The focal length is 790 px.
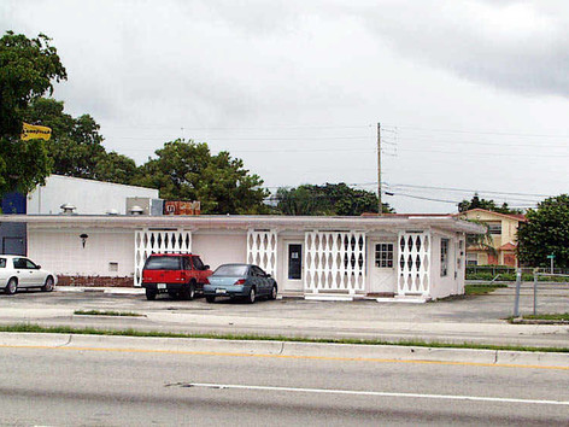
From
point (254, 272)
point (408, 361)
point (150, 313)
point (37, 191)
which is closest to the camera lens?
point (408, 361)

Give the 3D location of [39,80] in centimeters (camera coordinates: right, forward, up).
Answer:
(-1068, 3399, 580)

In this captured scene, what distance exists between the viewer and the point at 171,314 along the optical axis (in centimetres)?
2236

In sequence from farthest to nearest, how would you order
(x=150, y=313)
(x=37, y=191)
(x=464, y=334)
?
(x=37, y=191) > (x=150, y=313) > (x=464, y=334)

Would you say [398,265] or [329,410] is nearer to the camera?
[329,410]

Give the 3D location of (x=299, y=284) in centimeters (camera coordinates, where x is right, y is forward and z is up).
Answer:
(61, 3223, -288)

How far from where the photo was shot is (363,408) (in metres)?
9.43

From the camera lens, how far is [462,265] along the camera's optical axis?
3712cm

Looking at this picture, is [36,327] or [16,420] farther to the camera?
[36,327]

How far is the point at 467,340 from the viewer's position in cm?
1653

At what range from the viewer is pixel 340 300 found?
3010cm

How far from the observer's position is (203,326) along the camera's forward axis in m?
19.6

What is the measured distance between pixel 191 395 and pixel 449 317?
14.7 metres

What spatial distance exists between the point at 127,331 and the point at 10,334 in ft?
7.20

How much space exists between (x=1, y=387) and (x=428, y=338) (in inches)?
374

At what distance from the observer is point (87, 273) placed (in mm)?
34443

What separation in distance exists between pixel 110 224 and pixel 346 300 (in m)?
10.7

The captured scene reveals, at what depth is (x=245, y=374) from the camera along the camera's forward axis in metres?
11.6

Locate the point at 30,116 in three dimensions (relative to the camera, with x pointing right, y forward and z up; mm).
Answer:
(-23174, 71291, 8864)

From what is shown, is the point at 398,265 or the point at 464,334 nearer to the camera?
the point at 464,334

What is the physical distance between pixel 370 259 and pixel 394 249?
1.07m

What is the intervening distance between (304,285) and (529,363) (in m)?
19.1

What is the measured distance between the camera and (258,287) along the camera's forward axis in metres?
28.5
